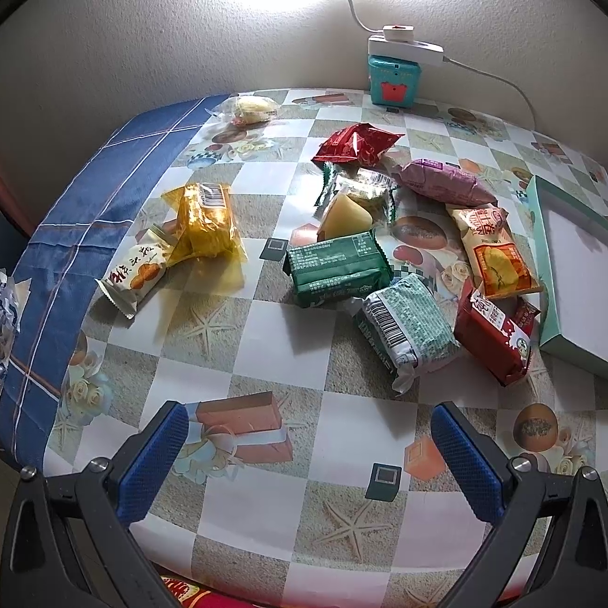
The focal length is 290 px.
Which way the red packet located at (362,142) moves to reach the red pack located at (484,330), left or right in the image: right.
Relative to the green pack located at (346,267), the red pack located at (484,330) is on the right in the image.
Pushing the red pack located at (484,330) to the red packet moves it, in depth from the camera, farther
